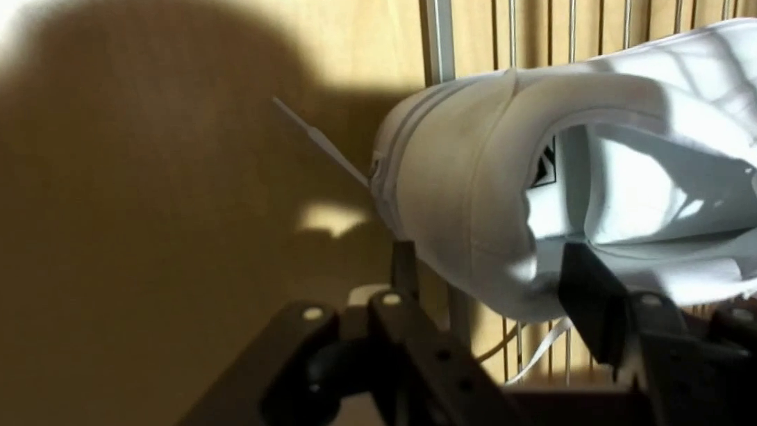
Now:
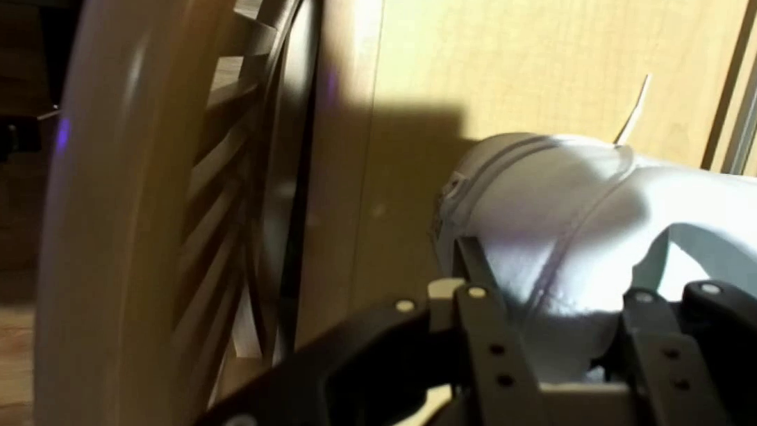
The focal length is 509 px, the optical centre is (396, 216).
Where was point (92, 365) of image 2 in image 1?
out of view
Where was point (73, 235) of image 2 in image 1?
out of view
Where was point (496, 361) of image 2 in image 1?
on the gripper
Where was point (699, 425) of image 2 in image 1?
on the gripper
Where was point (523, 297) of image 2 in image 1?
moved
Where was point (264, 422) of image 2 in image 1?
on the gripper
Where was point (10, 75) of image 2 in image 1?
out of view
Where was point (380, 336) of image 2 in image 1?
on the gripper
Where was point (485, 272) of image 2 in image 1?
on the gripper
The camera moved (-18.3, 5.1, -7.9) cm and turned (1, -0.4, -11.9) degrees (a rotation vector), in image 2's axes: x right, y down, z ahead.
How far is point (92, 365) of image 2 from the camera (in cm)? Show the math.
Same point in image 1: out of view, so can't triangulate
Depth by eye ≈ 15.9 cm
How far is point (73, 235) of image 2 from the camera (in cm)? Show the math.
Same point in image 1: out of view, so can't triangulate
Depth by eye ≈ 14.6 cm
